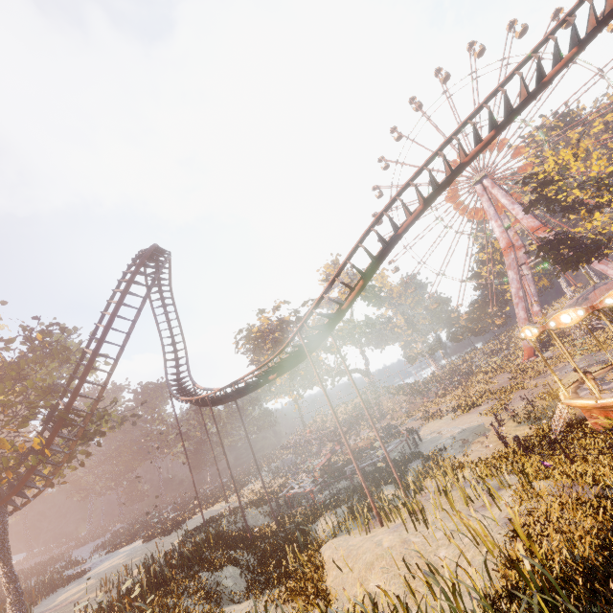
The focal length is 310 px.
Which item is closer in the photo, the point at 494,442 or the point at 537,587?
the point at 537,587

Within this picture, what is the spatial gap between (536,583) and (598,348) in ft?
121

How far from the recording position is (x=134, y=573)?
21.8m

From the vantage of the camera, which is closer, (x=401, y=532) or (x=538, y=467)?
(x=401, y=532)

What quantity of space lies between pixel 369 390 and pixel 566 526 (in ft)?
183

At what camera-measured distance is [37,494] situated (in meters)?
19.8

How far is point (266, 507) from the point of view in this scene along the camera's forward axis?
25031mm

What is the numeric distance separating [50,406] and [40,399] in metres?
0.80

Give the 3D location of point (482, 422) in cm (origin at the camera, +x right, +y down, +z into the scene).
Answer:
(1313, 869, 2289)

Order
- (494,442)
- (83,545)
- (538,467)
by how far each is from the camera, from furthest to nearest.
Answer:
(83,545) → (494,442) → (538,467)

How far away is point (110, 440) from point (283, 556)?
76.3 m

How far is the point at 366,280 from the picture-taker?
14.7 m

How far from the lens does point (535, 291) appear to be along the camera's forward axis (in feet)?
160

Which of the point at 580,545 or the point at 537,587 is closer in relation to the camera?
the point at 537,587

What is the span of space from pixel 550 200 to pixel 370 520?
35.7 metres

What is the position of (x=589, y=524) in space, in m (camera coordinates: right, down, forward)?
(7.00, 5.39, 7.58)

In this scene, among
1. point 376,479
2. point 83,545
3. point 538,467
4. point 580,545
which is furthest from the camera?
point 83,545

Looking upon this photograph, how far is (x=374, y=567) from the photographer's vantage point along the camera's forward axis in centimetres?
1010

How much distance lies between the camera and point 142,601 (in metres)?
14.4

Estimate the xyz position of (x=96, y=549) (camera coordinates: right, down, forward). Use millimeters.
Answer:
(-29345, 33891, 42781)

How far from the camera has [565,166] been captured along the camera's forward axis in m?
29.4

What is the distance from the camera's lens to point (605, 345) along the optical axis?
101 feet

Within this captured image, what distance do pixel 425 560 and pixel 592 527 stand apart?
393 centimetres
